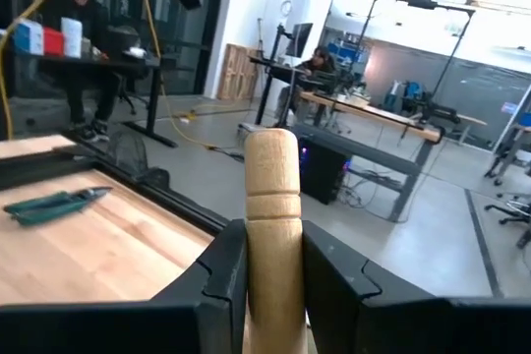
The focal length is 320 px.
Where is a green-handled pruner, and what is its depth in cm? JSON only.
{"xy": [33, 211], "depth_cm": 45.2}
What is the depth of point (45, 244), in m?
0.418
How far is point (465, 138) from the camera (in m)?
5.282
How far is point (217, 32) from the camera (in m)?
5.390
